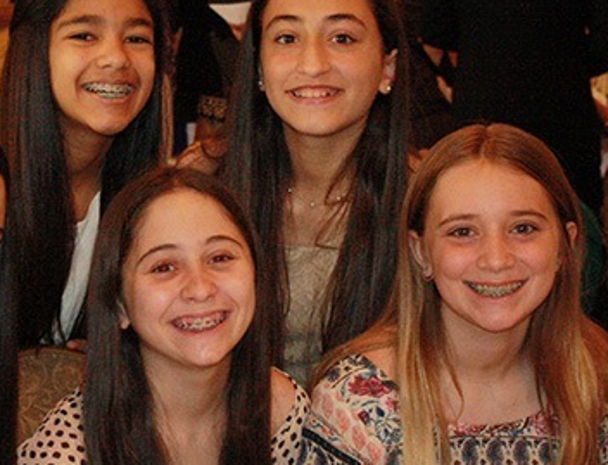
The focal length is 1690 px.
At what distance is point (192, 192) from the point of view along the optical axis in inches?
99.3

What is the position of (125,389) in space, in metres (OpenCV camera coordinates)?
(-0.26, 0.23, 2.46)

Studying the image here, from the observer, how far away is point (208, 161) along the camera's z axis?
3.20 m

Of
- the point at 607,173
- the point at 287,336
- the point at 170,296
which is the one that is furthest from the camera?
the point at 607,173

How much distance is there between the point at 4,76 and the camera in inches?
124

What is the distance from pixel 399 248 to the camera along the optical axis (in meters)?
2.76

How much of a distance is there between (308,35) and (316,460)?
0.89m

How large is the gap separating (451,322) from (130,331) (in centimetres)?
51

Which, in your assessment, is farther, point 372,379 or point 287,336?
point 287,336

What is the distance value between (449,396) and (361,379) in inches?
5.3

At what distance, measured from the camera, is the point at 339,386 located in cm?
255

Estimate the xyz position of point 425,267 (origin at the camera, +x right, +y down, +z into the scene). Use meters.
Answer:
(0.19, 0.05, 2.68)

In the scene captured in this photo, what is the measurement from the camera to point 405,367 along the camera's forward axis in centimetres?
256

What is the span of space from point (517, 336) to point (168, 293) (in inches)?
22.6

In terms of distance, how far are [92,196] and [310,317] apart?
49 centimetres

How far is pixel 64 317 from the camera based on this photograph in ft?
10.3

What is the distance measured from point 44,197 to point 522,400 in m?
1.00

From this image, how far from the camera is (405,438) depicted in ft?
8.13

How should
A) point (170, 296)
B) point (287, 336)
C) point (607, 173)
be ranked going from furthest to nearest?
point (607, 173) > point (287, 336) > point (170, 296)

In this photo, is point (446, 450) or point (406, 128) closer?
point (446, 450)

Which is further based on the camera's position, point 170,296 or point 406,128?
point 406,128

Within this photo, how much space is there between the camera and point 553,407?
257 cm

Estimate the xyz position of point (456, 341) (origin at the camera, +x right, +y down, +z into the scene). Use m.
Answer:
(0.24, 0.17, 2.64)
